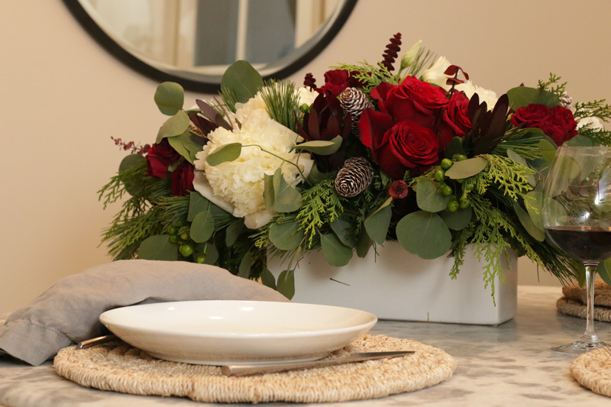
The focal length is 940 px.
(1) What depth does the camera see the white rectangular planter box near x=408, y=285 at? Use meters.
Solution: Approx. 1.29 m.
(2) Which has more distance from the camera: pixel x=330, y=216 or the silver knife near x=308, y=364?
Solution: Pixel x=330, y=216.
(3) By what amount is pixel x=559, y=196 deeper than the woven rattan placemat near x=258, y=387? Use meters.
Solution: Approx. 0.20 m.
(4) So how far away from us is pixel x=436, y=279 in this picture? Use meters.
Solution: Approx. 1.28 m.
